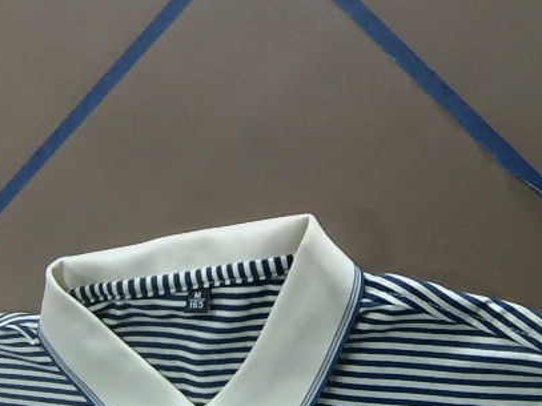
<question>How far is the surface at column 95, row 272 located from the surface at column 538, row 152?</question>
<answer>About 0.241 metres</answer>
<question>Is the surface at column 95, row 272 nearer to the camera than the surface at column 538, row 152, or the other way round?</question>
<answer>The surface at column 538, row 152</answer>
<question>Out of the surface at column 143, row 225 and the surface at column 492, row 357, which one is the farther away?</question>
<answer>The surface at column 143, row 225</answer>
